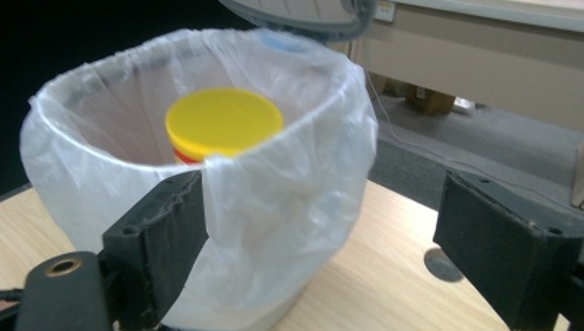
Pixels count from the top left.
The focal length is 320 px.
- distance from camera to the spot at (315, 317): 337 millimeters
- depth to the spot at (262, 64): 303 millimeters
- the spot at (82, 158) camera distance: 158 millimeters
- the spot at (323, 308) z distance from camera: 344 millimeters
- camera depth of the spot at (487, 92): 1356 millimeters
